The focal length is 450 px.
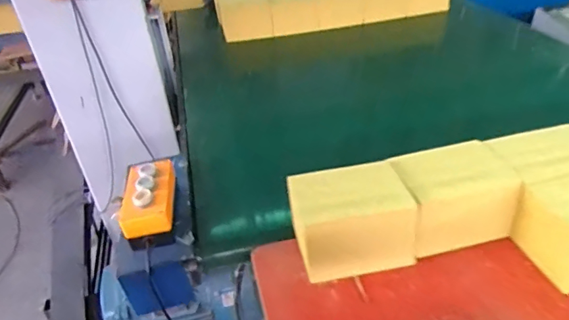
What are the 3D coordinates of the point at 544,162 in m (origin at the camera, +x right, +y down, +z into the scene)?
(0.390, 0.004, 0.676)

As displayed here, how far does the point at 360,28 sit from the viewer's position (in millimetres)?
1510

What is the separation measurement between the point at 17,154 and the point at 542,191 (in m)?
2.19

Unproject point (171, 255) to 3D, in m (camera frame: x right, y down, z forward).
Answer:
(-0.178, 0.151, 0.707)

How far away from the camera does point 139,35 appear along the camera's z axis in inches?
54.33

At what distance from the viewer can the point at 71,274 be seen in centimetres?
146.1

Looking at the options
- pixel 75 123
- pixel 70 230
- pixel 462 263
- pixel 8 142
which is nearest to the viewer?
pixel 462 263

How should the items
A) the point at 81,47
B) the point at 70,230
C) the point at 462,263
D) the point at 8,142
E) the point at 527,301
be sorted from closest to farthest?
the point at 527,301
the point at 462,263
the point at 81,47
the point at 70,230
the point at 8,142

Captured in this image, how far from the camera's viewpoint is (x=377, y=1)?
1552 mm

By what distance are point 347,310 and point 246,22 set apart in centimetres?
113.4

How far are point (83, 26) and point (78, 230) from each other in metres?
0.68

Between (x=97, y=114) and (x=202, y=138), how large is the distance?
437 millimetres

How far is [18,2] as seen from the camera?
1.14m

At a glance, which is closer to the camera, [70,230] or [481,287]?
[481,287]

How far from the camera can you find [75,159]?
4.616 ft

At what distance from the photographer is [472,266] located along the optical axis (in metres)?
0.66

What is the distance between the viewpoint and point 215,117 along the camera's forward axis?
3.488 ft

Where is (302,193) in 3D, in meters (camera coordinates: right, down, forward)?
(0.026, 0.050, 0.668)

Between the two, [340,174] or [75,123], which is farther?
[75,123]

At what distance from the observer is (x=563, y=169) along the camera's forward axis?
0.67m

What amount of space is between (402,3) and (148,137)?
96.8cm

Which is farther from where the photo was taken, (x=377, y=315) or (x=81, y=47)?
(x=81, y=47)

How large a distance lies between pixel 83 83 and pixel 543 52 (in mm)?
1451
